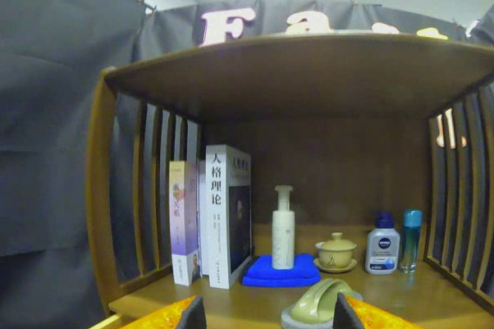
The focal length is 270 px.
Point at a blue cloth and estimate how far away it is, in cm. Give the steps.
Pixel: (302, 275)
Endpoints: (246, 272), (318, 269)
Size in pixels = sqrt((318 - 246)**2 + (272 - 269)**2) = 72 px
True size ~ 12.4 cm
Depth = focal length * true size / size in pixels = 270 * 12.4 / 72 = 46.5 cm
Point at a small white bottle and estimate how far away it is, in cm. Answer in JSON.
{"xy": [284, 221], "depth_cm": 49.2}
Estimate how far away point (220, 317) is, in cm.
31.7
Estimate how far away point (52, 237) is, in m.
0.635
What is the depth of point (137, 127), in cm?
39.4
